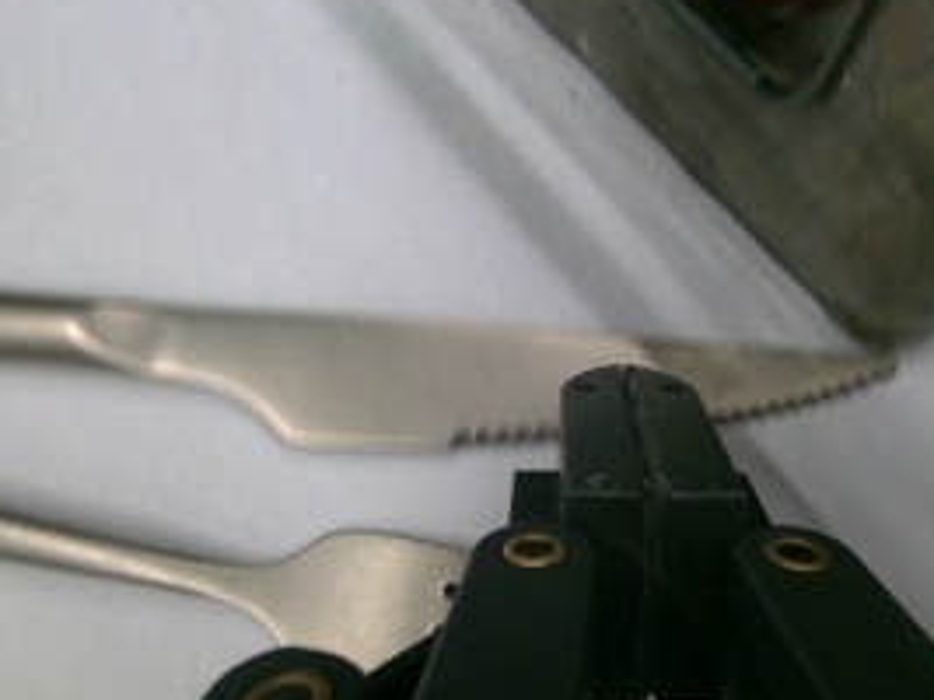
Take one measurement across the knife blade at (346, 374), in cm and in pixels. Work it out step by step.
True span: about 2.1 cm
Endpoints: (341, 450), (350, 317)
Span in the image = sqrt((350 - 341)^2 + (450 - 317)^2) = 133 px
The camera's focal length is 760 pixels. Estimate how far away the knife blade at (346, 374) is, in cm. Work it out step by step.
Depth = focal length * true span / span in the image = 760 * 2.1 / 133 = 12.0 cm
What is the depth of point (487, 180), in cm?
13.2
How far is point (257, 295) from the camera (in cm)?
12.5
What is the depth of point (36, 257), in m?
0.127
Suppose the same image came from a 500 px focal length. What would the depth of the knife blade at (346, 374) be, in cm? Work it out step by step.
Depth = focal length * true span / span in the image = 500 * 2.1 / 133 = 7.9 cm
